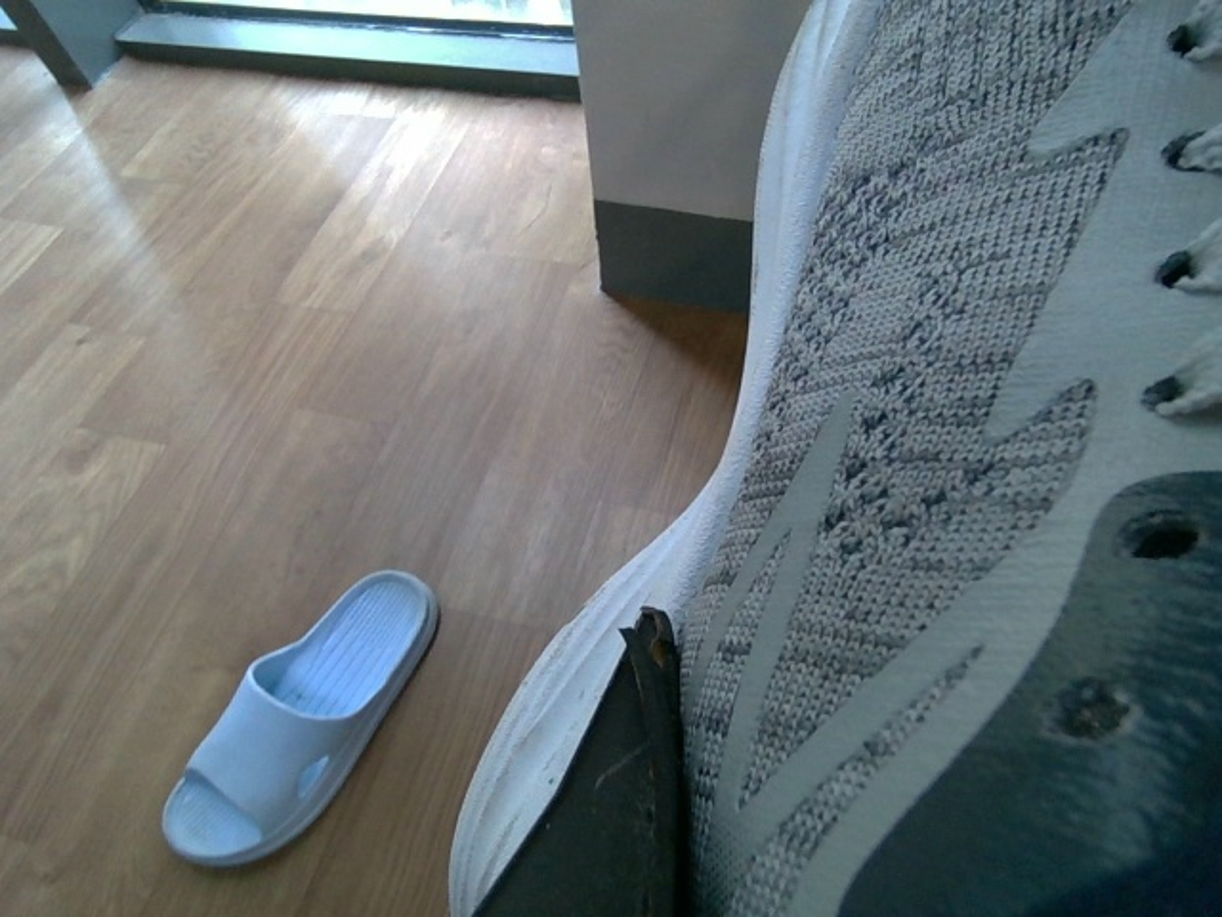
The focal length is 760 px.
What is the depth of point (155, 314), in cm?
85.2
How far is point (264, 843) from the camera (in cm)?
51.0
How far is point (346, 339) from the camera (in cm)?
78.5
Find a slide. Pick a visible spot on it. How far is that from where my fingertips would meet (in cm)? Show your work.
Where the fingertips would meet: pixel (677, 626), depth ≈ 10.2 cm
Slide: pixel (304, 717), depth ≈ 52.5 cm
Ahead = object depth − fingertip depth = 52.5 − 10.2 = 42.3 cm
Right of the fingertips ≈ -22.1 cm
Down from the fingertips ≈ 15.3 cm
Total distance = √(ahead² + right² + down²) = √(42.3² + (-22.1)² + 15.3²) = 50.1 cm
